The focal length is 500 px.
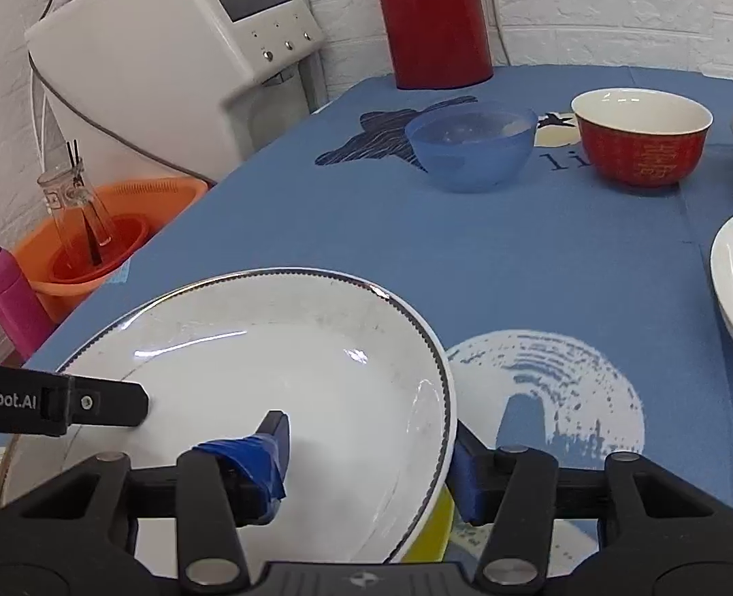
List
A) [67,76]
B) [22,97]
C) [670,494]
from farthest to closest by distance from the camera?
[22,97], [67,76], [670,494]

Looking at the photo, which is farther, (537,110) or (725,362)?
(537,110)

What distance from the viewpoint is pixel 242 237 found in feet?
1.222

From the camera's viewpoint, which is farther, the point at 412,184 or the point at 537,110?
the point at 537,110

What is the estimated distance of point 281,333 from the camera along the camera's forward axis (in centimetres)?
19.0

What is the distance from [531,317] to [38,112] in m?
0.949

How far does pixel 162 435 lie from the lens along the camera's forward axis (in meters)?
0.168

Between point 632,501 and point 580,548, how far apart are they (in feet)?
0.310

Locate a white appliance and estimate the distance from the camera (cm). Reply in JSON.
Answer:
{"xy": [177, 39], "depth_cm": 56.6}

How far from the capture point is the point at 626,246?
0.270 m

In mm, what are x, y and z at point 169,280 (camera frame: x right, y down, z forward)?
(-141, -12, 346)

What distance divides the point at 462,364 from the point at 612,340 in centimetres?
7.3

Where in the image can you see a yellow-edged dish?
[431,526]

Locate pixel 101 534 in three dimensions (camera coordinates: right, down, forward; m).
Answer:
(-0.038, 0.034, 0.060)

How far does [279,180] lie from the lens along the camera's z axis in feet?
1.471

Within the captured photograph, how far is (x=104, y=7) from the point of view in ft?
1.837

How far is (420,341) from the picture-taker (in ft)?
0.496

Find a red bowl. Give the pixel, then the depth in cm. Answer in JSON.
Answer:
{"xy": [640, 143], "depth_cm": 27.4}

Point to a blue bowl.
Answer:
(470, 143)

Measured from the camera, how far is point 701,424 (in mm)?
169

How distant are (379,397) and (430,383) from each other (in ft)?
0.077
